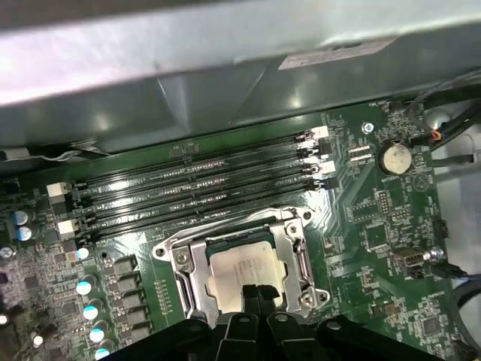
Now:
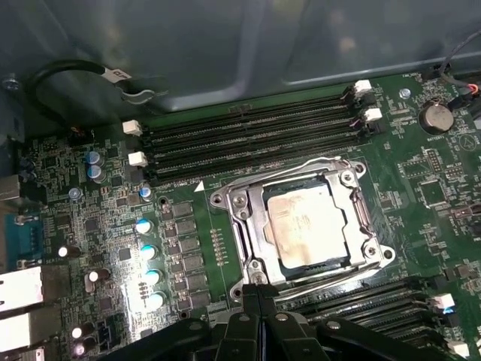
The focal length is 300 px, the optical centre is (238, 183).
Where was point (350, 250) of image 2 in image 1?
[287, 300]
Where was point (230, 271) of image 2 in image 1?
[174, 319]
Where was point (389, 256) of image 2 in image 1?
[324, 298]
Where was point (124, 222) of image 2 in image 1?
[65, 277]
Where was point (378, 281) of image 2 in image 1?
[311, 320]
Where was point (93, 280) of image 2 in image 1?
[38, 343]
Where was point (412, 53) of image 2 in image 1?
[380, 91]
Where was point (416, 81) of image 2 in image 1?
[382, 111]
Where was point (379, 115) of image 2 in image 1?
[332, 169]
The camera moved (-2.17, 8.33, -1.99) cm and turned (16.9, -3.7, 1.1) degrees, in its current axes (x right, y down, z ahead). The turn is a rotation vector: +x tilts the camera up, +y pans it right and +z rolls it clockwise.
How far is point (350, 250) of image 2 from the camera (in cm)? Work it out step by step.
Match in image 1: (287, 300)
Lens distortion: small
Without the rotation = (287, 300) rotated by (-16.9, 3.7, -1.1) degrees = (322, 421)
Parallax in y = 421 - 250 = 171 px
Pixels from centre = 421 - 183 = 238 px
Depth = (focal length × move down - pixels from centre × move ahead) / parallax = (300 × 8.33 - 238 × (-1.99)) / 171 = (2499 - (-473.62)) / 171 = 2972.62 / 171 = 17.4 cm
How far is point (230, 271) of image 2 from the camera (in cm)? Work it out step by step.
Match in image 1: (174, 319)
Lens distortion: small
Without the rotation = (174, 319) rotated by (-16.9, 3.7, -1.1) degrees = (187, 445)
Parallax in y = 445 - 271 = 174 px
Pixels from centre = 445 - 183 = 262 px
Depth = (focal length × move down - pixels from centre × move ahead) / parallax = (300 × 8.33 - 262 × (-1.99)) / 174 = (2499 - (-521.38)) / 174 = 3020.38 / 174 = 17.4 cm
